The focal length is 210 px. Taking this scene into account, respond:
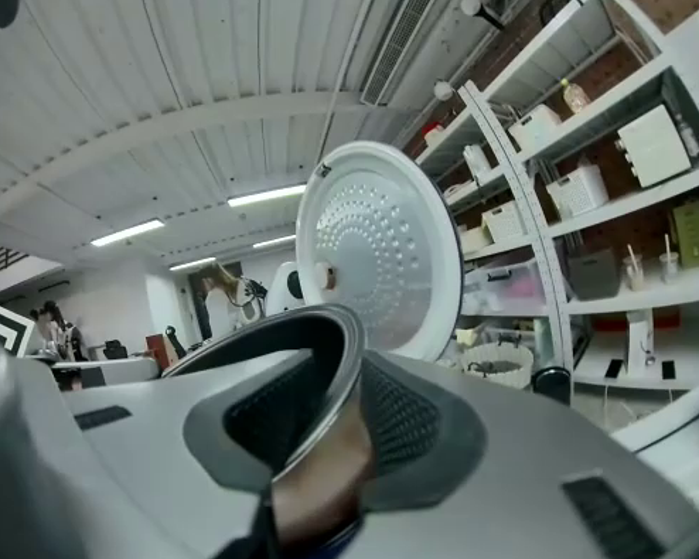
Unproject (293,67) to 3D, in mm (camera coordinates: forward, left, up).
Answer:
(1209, 442, 1713)

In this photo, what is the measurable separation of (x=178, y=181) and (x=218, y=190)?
2.019ft

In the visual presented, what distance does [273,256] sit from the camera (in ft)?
16.832

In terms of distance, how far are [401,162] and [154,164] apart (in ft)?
9.337

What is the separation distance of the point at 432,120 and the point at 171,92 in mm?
2483

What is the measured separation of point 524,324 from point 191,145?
3313 mm

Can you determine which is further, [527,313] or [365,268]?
[527,313]

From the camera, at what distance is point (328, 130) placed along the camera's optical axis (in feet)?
7.195

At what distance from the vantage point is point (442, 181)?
6.716 feet

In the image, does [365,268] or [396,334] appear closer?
[396,334]

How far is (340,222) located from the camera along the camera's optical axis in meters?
0.262

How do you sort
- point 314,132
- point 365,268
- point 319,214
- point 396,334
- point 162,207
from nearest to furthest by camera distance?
1. point 396,334
2. point 365,268
3. point 319,214
4. point 314,132
5. point 162,207

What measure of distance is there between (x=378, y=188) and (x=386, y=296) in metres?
0.110

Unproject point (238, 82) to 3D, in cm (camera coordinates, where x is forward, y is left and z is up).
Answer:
(117.6, 90.1, 157.6)

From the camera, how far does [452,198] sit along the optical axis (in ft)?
4.538

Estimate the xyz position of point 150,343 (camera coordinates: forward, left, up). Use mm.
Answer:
(3216, 3806, -1382)

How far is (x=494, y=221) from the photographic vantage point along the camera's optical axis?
1.189m

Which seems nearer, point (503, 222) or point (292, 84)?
point (503, 222)

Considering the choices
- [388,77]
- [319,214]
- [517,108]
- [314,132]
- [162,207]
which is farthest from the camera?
[162,207]

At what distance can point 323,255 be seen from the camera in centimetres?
30.9

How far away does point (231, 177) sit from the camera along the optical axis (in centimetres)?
245.6

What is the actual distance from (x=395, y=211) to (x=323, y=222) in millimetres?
131

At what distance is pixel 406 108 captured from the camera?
5.625 ft
